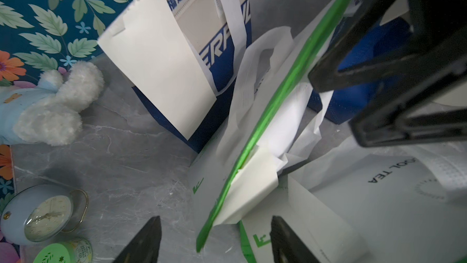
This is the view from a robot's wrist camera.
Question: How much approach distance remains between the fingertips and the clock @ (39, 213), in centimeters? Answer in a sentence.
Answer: Along the gripper's pointing direction, the clock @ (39, 213) lies ahead of the fingertips by 13.7 centimeters.

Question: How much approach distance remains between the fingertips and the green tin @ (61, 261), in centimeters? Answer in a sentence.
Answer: Along the gripper's pointing direction, the green tin @ (61, 261) lies ahead of the fingertips by 10.0 centimeters.

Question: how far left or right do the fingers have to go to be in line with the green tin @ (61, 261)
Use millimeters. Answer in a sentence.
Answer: The side-to-side move that centers the gripper on the green tin @ (61, 261) is 258 millimeters to the left.

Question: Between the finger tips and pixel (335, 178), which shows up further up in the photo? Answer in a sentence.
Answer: Pixel (335, 178) is further up in the photo.

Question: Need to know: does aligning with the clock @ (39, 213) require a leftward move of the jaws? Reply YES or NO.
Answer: YES.

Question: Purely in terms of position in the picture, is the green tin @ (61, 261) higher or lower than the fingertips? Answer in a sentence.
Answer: The green tin @ (61, 261) is lower in the picture.

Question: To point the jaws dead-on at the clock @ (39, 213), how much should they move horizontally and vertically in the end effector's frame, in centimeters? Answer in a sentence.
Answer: The alignment correction needed for the clock @ (39, 213) in the gripper's frame is 29.9 centimeters to the left and 16.4 centimeters down.

